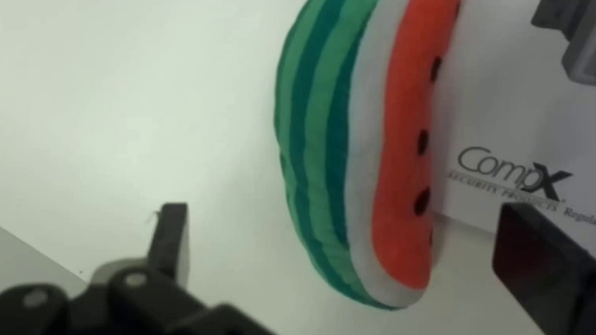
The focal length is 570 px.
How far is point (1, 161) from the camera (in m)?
0.258
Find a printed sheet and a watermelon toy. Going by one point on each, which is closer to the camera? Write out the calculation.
Printed sheet: pixel (594, 126), depth ≈ 18.9 cm
Watermelon toy: pixel (351, 117), depth ≈ 15.3 cm
Depths: 15.3 < 18.9
Closer to the camera: watermelon toy
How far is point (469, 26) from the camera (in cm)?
18.6
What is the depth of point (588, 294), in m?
0.120
